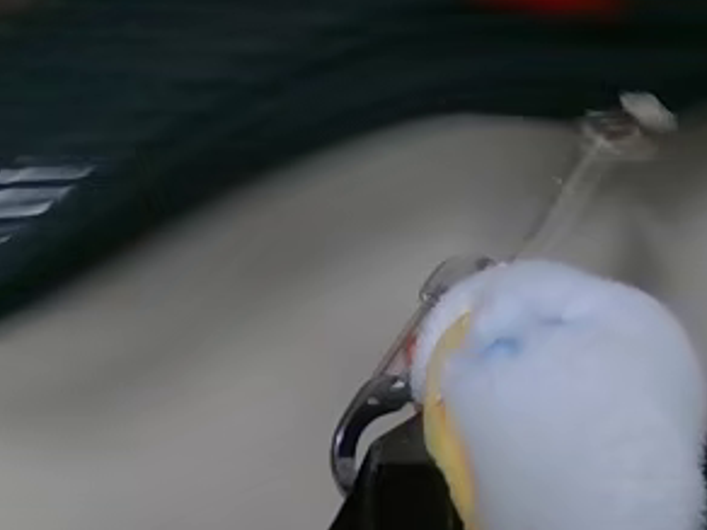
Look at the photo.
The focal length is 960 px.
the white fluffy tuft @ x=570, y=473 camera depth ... 6.2 centimeters
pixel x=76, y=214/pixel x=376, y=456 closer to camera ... pixel x=376, y=456
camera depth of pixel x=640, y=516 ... 6.1 centimeters
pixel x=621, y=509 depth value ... 6.1 centimeters
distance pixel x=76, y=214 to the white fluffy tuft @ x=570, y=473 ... 9.4 centimeters
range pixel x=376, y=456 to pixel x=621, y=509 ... 2.2 centimeters
